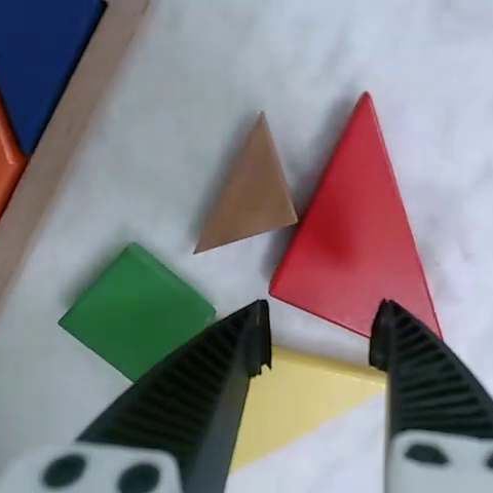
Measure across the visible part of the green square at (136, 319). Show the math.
Actual size ~ 3.5 cm
Opposite edges: (105, 359), (175, 272)
Size in the image = sqrt((175 - 105)**2 + (359 - 272)**2) = 112 px
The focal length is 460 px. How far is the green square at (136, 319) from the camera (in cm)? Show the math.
Distance = focal length * actual size / size in the image = 460 * 3.5 / 112 = 14.4 cm
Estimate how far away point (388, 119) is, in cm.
13.9
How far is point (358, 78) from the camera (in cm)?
13.6
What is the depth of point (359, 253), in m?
0.141
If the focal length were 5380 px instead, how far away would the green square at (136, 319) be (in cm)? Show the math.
Distance = focal length * actual size / size in the image = 5380 * 3.5 / 112 = 168.1 cm
